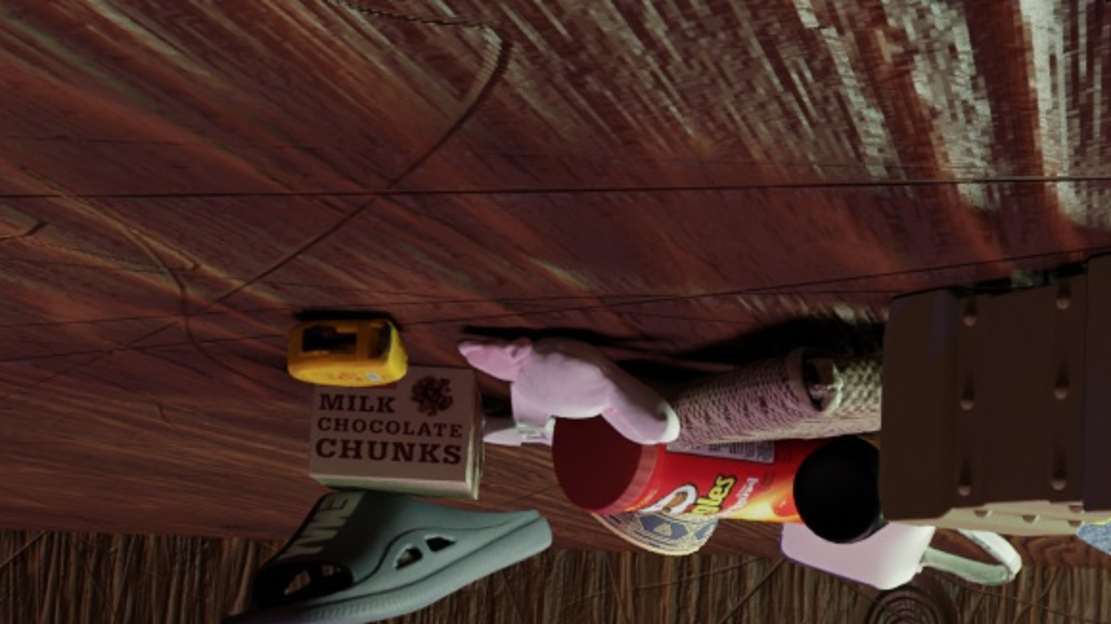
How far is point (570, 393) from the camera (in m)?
0.92
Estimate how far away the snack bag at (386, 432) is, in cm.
115.7
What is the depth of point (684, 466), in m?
1.04
